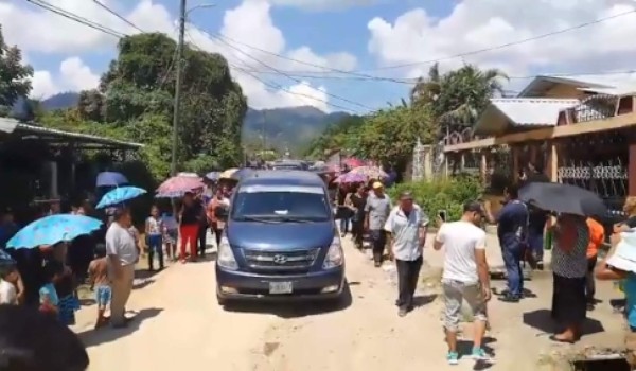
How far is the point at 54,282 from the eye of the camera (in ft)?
27.3

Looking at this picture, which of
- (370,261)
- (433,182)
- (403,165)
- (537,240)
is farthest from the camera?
(403,165)

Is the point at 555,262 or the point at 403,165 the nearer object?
the point at 555,262

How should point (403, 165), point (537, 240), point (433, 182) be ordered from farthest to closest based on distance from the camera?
point (403, 165) > point (433, 182) > point (537, 240)

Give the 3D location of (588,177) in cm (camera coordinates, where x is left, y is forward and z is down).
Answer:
(-537, 1475, -16)

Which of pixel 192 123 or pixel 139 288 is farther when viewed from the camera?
pixel 192 123

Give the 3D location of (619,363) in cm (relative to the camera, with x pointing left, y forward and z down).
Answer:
(-315, 779, 186)

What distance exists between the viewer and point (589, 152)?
48.8 ft

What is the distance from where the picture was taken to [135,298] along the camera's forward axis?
11.5 m

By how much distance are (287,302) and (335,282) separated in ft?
2.99

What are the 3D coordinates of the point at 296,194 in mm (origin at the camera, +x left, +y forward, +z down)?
(348, 11922, 144)

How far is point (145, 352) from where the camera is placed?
27.4 feet

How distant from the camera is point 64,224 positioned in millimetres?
8711

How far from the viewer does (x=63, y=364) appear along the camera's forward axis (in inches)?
56.4

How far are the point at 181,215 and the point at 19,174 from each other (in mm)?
4467

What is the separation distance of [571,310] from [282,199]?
504cm

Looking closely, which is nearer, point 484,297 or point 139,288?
point 484,297

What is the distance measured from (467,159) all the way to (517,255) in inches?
648

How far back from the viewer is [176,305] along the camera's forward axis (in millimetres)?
10797

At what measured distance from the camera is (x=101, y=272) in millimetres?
9398

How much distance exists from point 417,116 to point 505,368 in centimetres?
2735

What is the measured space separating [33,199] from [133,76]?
24126 mm

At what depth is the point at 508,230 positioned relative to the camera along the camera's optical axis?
32.8 feet
